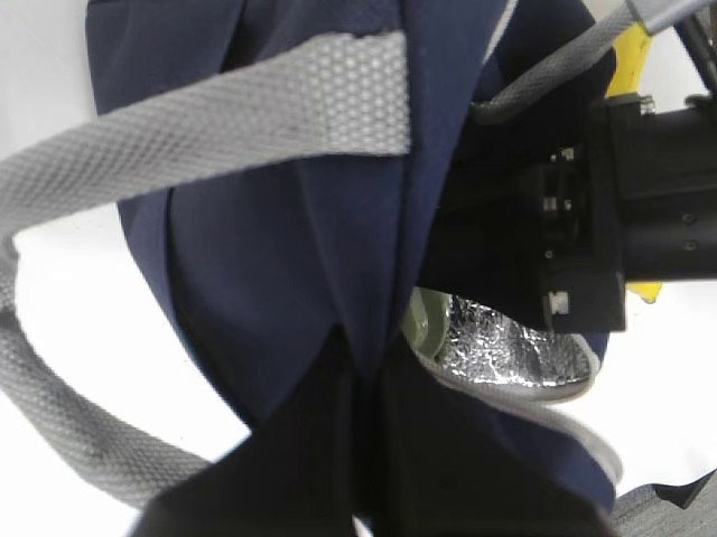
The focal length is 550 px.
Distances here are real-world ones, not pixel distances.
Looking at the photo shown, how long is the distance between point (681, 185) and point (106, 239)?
0.245 meters

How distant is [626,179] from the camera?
0.174 m

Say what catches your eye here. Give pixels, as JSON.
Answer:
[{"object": "grey strap handle", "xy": [223, 112]}]

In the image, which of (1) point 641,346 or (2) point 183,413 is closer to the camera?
(2) point 183,413

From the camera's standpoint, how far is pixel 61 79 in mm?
257

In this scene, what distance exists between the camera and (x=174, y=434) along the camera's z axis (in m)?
0.295

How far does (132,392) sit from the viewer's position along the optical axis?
28.6 centimetres

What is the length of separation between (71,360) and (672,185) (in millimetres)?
270

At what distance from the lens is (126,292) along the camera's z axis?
27.8 centimetres

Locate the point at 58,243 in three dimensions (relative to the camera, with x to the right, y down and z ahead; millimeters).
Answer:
(-143, -3, 266)

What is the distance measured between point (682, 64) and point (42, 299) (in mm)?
411

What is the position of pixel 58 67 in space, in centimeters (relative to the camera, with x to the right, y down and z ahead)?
(-13.8, -8.4, 25.6)

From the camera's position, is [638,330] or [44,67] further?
[638,330]

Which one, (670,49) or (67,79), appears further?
(670,49)

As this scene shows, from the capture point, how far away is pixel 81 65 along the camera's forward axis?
25.8 cm

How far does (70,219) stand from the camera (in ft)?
0.873

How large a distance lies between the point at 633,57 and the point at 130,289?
0.309 metres

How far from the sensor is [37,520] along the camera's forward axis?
280 millimetres
